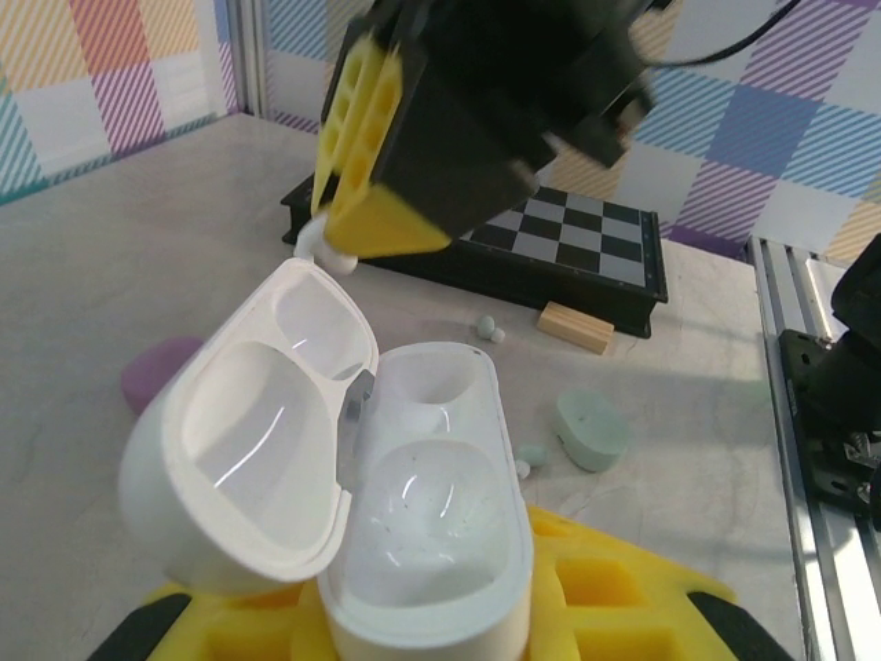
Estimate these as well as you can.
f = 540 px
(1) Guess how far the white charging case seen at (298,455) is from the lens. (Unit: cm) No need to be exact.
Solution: 6 cm
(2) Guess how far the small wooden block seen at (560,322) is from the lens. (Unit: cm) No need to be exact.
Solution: 46 cm
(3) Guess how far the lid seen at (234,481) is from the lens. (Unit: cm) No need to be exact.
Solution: 5 cm
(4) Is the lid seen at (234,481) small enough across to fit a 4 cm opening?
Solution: yes
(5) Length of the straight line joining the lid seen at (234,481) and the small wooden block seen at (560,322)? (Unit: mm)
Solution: 423 mm
